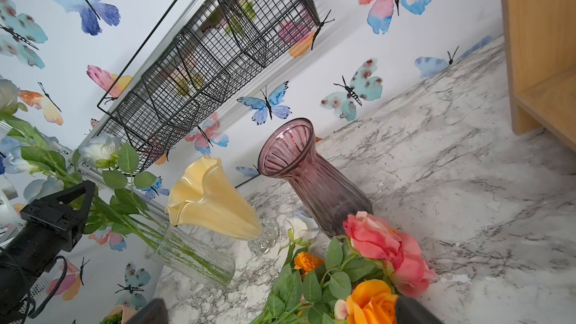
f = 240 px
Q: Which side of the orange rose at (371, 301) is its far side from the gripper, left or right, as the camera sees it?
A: right
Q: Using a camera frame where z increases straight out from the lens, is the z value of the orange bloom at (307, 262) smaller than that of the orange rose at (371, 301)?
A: no
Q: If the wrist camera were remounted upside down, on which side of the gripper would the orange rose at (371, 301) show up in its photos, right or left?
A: left
